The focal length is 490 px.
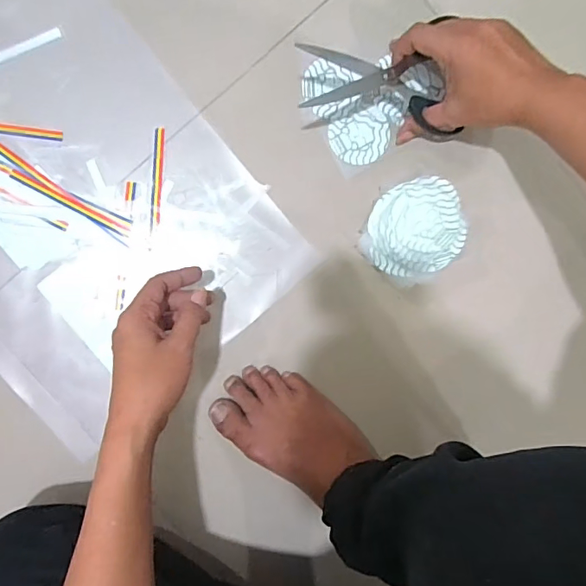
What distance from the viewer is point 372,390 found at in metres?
0.573

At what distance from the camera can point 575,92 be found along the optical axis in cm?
44.3

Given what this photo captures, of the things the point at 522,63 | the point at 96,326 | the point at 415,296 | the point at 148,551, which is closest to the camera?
the point at 148,551

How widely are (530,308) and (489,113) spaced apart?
0.232m

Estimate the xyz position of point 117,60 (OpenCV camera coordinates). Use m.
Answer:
(-0.193, -0.250, 0.518)

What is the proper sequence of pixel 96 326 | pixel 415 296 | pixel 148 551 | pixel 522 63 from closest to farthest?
1. pixel 148 551
2. pixel 522 63
3. pixel 96 326
4. pixel 415 296

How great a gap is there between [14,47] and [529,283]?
630 millimetres

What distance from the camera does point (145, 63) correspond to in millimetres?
522

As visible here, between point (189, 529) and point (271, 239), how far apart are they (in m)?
0.341

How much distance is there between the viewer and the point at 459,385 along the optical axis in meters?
0.582

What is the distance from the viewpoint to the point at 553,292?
59.2cm

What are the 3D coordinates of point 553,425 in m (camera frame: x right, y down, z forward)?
(0.295, 0.155, 0.591)

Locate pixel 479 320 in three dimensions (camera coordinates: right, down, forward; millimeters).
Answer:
(211, 34, 588)

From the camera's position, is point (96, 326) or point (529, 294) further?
point (529, 294)

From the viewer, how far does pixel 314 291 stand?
556 mm

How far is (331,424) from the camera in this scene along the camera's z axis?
0.520 meters

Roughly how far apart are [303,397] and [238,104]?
1.079 feet

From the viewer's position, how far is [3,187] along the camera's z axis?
0.500m

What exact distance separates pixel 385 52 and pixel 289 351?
344 mm

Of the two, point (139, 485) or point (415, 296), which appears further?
point (415, 296)

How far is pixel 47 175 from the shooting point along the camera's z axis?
1.665ft

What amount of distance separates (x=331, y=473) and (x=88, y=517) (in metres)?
0.239

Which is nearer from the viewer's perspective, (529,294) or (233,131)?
(233,131)
